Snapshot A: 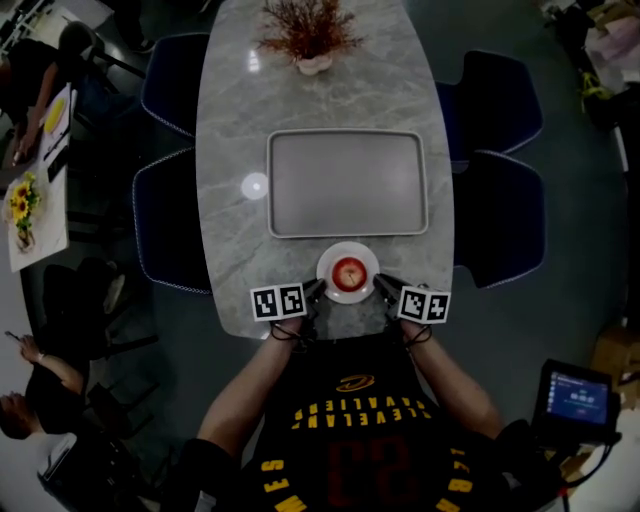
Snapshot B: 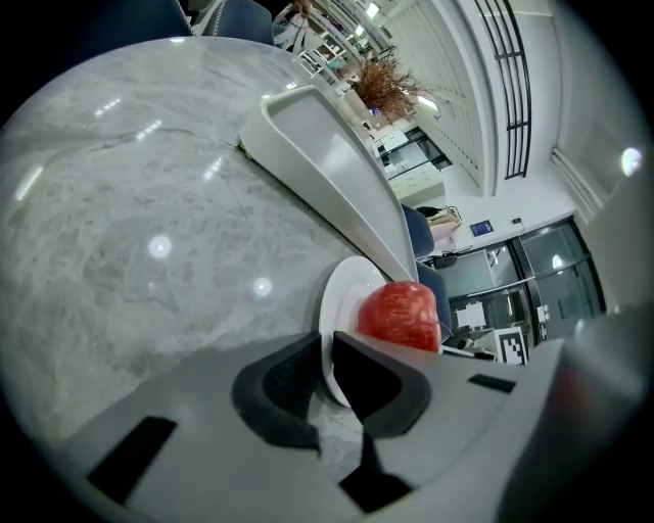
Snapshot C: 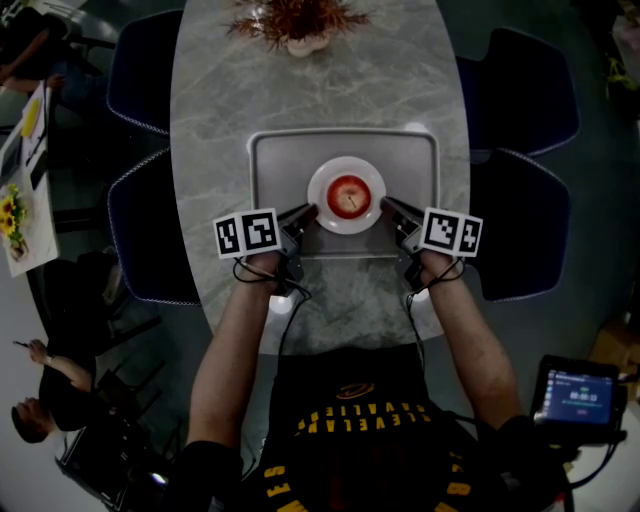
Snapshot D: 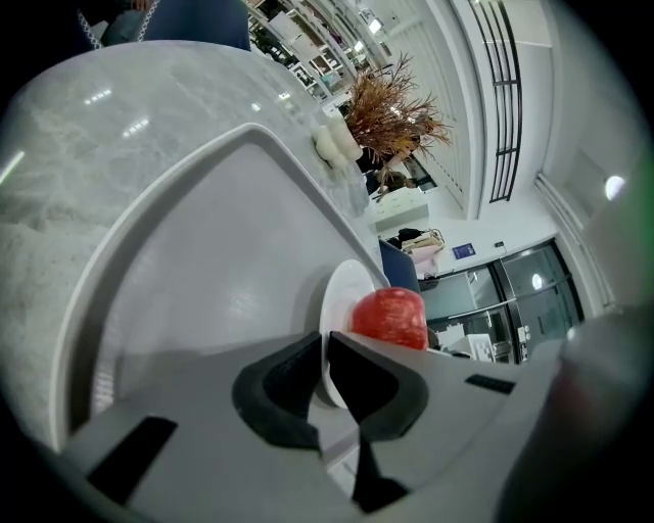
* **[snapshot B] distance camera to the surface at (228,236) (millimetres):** 81
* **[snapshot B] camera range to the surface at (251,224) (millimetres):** 95
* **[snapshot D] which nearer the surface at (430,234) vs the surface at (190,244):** surface at (190,244)
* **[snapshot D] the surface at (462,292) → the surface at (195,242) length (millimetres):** 3924
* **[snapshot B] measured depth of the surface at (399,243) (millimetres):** 348
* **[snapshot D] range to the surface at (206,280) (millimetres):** 73
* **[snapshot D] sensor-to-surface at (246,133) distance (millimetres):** 98
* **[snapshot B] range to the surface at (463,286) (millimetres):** 2532
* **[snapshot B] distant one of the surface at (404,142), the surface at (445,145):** surface at (404,142)
